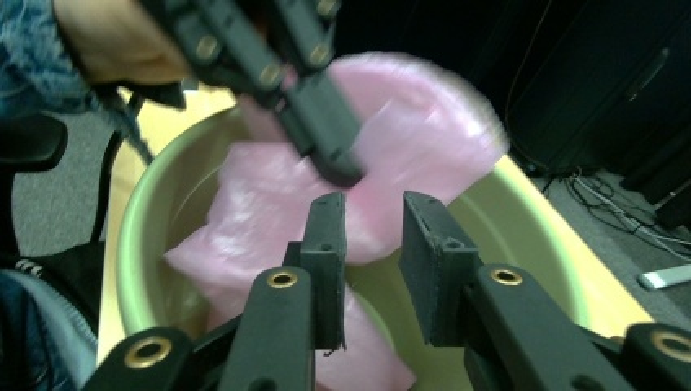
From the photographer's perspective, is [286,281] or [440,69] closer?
[286,281]

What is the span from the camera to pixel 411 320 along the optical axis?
325 mm

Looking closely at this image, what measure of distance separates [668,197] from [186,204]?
2354 millimetres

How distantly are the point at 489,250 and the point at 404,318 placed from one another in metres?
0.134

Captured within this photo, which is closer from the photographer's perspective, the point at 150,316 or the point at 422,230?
the point at 422,230

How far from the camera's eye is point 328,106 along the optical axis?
13.7 centimetres

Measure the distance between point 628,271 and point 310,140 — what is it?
186.3 cm

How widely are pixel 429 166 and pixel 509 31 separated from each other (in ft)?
5.276

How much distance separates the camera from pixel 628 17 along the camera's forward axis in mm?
1230

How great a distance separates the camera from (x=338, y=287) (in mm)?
75

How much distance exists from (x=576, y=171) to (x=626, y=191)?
0.377m

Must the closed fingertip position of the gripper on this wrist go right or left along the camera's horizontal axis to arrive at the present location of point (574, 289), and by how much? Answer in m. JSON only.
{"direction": "right", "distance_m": 0.107}

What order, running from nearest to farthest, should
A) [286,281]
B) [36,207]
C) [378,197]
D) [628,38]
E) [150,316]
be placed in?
[286,281] → [150,316] → [378,197] → [36,207] → [628,38]

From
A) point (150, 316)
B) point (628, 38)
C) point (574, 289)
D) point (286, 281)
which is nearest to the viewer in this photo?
point (286, 281)

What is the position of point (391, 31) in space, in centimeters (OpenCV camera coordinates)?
(19.1, -66.3, 143.1)

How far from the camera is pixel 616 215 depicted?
1751 mm

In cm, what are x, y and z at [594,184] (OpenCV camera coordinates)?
(133.6, -5.6, 188.5)

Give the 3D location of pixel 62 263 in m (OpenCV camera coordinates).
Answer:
(-0.309, 0.074, 0.385)

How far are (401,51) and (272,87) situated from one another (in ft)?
4.983

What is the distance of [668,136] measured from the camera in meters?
1.722

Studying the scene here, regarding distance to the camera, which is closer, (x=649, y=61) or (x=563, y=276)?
(x=563, y=276)

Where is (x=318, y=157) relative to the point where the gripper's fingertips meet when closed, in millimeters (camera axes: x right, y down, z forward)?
(-19, -21, 22)

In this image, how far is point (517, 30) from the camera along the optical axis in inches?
57.22

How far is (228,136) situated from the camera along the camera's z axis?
203 millimetres

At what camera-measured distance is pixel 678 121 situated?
1.680 meters

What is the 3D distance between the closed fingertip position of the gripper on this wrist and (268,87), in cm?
6.1

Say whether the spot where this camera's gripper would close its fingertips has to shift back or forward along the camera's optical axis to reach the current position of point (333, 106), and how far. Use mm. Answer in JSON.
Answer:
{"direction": "forward", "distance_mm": 25}
